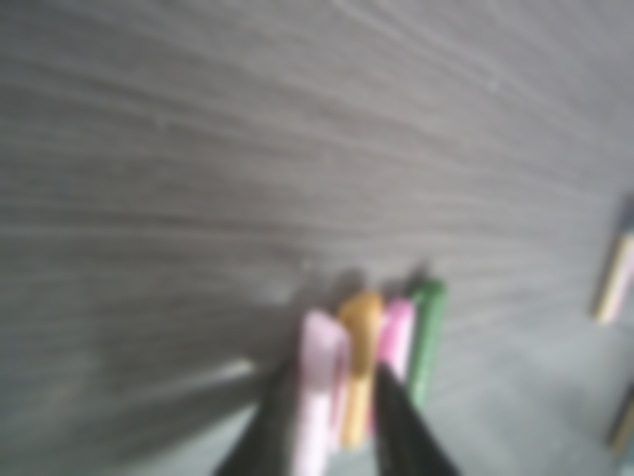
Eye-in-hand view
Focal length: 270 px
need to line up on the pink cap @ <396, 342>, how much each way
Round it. Right 0.03 m / up 0.00 m.
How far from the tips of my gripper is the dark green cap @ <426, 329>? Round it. 0.05 m.
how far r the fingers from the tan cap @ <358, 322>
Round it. 0.02 m.
